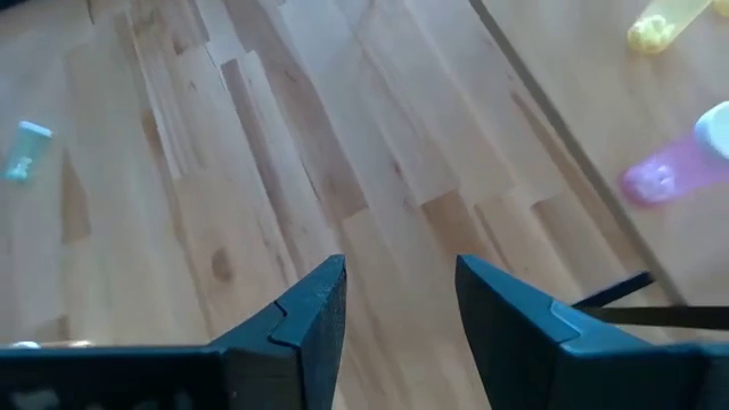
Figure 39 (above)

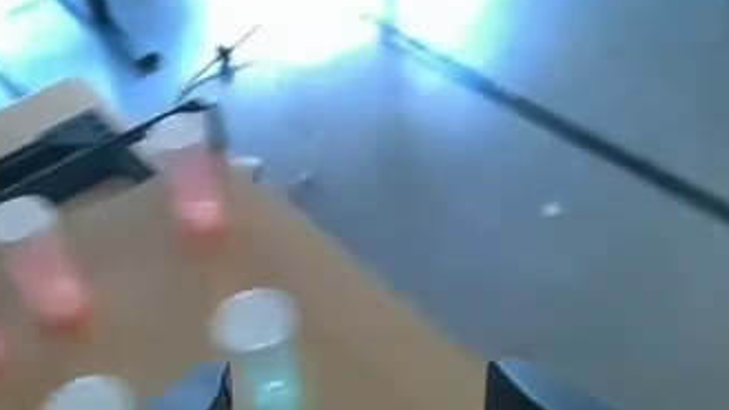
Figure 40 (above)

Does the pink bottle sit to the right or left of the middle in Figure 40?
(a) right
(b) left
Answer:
(b) left
